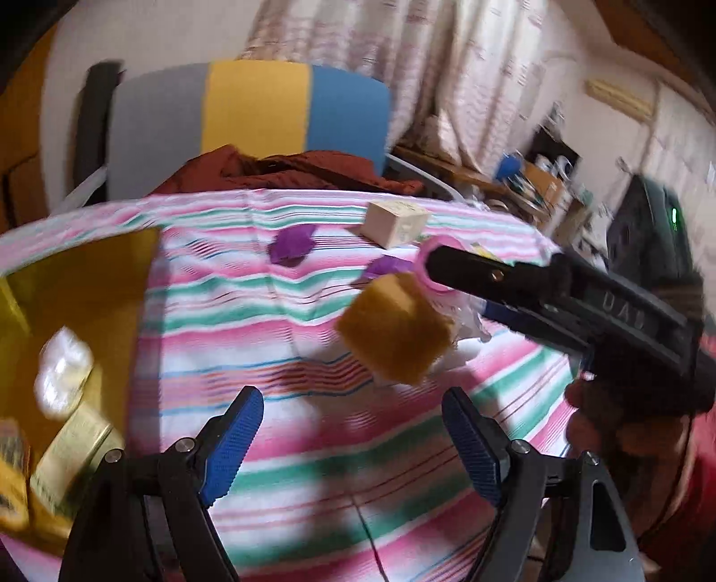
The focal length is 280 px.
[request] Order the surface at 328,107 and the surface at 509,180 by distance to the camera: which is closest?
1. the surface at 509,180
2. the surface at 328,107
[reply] 2. the surface at 328,107
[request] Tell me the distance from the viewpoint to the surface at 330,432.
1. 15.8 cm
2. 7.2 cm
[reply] 1. 15.8 cm
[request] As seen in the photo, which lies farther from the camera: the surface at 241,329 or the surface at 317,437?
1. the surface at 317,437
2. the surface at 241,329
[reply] 2. the surface at 241,329
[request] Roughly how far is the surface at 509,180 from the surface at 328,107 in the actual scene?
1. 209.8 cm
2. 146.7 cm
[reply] 2. 146.7 cm
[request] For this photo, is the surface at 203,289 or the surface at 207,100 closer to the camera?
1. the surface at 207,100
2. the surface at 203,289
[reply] 2. the surface at 203,289
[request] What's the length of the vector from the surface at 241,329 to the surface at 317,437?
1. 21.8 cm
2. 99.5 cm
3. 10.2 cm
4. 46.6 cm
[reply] 3. 10.2 cm
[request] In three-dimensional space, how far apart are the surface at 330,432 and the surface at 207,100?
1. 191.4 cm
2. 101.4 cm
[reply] 2. 101.4 cm
